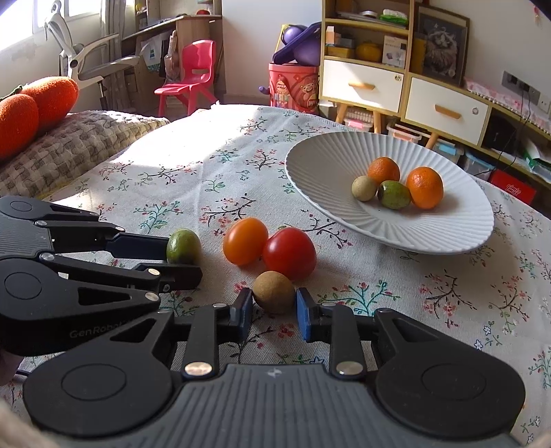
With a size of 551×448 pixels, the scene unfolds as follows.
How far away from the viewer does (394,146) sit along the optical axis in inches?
11.27

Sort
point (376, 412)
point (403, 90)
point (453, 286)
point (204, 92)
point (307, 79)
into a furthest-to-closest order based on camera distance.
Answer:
point (204, 92) → point (307, 79) → point (403, 90) → point (453, 286) → point (376, 412)

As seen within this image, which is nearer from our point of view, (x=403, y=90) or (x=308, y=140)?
(x=308, y=140)

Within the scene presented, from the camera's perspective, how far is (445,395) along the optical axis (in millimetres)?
39

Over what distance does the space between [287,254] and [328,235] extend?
6.1 centimetres

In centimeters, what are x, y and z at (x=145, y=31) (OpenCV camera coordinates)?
(-93.8, -147.6, 124.9)

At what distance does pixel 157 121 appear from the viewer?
0.443 m

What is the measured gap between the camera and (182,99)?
51.98 inches

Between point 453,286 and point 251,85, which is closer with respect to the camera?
point 453,286

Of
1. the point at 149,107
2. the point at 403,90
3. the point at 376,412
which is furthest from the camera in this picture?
the point at 149,107

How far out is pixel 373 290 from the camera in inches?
6.77

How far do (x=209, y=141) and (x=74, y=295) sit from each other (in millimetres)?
324

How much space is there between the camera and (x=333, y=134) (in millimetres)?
289

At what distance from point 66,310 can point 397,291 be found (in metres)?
0.197

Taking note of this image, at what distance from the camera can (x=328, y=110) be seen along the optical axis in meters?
1.337

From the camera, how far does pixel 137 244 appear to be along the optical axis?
165 millimetres

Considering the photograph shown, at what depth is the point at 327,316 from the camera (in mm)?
99

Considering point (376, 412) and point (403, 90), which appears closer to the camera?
point (376, 412)

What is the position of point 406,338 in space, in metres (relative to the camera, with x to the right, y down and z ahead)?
(0.046, 0.036, 0.074)

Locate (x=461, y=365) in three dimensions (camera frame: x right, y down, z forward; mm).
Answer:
(50, 35, 47)

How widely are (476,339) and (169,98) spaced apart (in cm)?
184.5

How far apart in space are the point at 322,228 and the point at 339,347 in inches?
6.33

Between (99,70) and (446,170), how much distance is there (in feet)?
5.944
